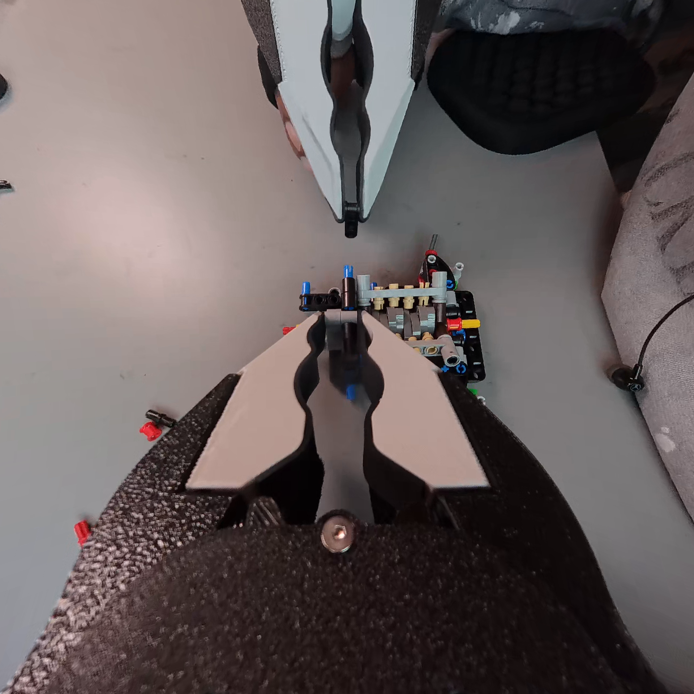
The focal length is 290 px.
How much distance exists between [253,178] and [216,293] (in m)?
0.094

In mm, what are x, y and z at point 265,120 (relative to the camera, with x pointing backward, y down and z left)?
(-227, -177, 64)

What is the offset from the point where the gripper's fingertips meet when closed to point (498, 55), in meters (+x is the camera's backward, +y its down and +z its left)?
(-0.075, -0.214, -0.119)

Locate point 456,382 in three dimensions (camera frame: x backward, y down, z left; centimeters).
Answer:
(-9.2, 1.1, -3.5)

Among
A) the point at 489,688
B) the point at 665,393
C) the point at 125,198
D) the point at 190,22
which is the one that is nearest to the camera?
the point at 489,688

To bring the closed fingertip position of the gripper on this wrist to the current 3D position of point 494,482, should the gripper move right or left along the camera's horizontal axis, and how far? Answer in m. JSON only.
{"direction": "right", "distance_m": 0.033}

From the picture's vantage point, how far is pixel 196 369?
17.0cm

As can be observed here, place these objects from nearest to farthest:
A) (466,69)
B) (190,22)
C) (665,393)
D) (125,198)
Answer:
(665,393)
(125,198)
(466,69)
(190,22)

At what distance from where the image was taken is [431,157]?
22.2 centimetres

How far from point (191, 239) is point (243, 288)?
0.052m

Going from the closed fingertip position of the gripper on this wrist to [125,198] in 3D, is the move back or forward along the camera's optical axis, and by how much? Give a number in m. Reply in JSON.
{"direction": "forward", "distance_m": 0.049}

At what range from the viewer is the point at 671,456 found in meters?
0.160

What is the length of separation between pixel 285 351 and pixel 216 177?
0.177 meters

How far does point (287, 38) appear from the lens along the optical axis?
0.129 metres

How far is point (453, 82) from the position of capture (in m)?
0.224

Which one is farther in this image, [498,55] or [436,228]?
[498,55]

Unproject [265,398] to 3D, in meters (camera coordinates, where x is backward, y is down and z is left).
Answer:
(-0.086, 0.015, 0.024)

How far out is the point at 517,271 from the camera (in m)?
0.197

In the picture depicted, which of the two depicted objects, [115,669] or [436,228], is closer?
[115,669]

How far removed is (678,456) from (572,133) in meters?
0.235

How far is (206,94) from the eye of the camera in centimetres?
23.2

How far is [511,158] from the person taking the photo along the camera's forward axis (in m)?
0.225

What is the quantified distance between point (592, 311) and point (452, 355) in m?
0.125

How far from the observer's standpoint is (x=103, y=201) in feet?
0.656

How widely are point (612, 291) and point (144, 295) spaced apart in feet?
0.974

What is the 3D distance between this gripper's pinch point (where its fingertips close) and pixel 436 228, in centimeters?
10.7

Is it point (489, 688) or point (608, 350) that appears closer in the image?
point (489, 688)
